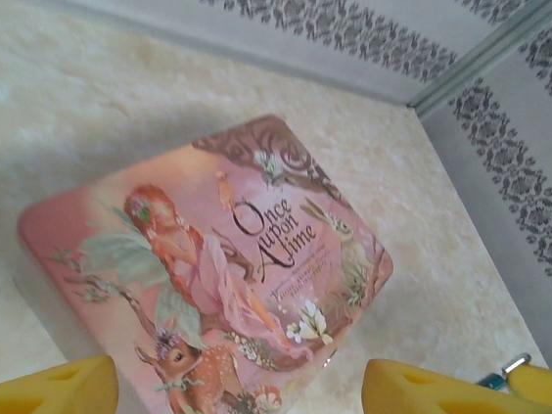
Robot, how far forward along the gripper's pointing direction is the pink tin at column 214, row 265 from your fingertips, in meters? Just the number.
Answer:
0.144
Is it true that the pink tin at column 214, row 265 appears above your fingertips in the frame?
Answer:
yes
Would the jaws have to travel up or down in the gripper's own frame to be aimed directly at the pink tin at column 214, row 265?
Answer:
down
